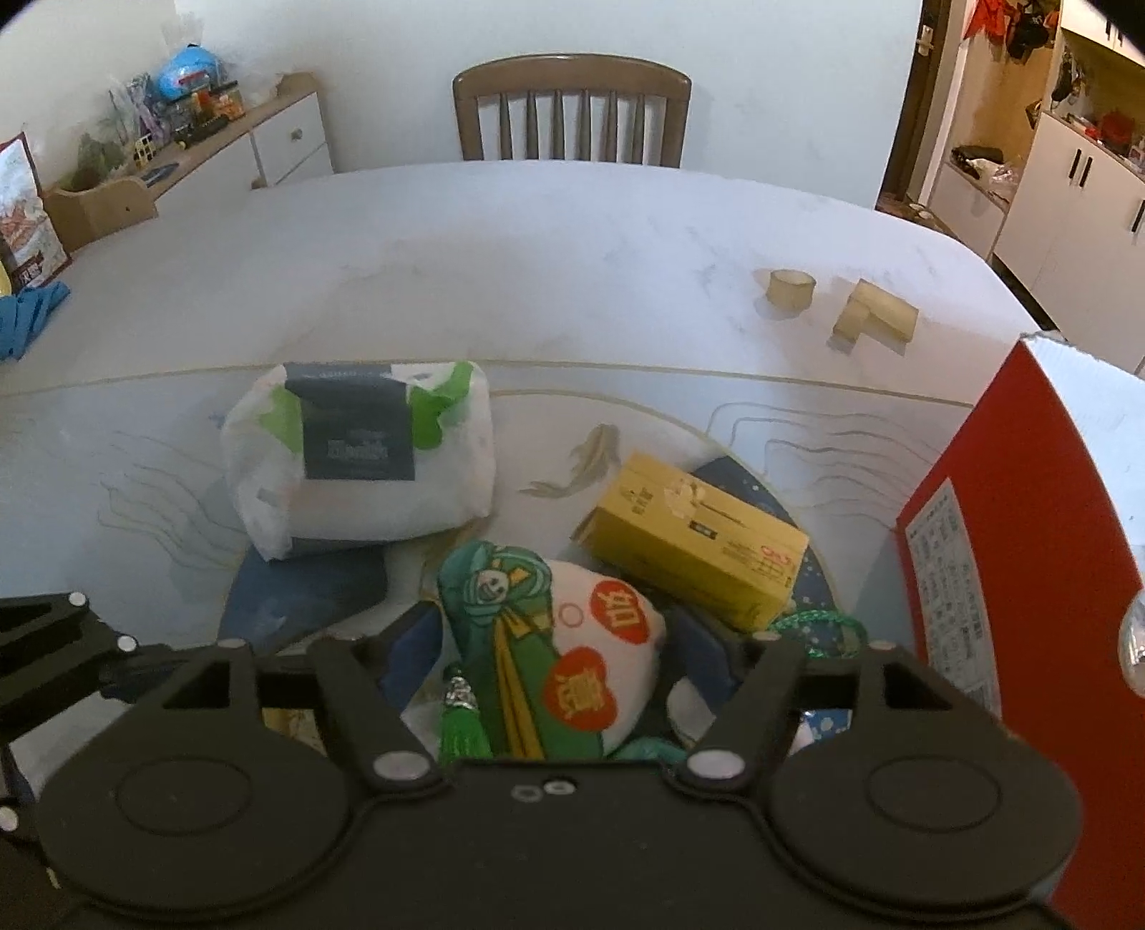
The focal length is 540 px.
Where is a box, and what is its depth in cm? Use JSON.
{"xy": [673, 531], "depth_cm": 17.0}
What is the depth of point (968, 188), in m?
1.72
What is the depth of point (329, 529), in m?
0.19
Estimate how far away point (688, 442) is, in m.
0.23
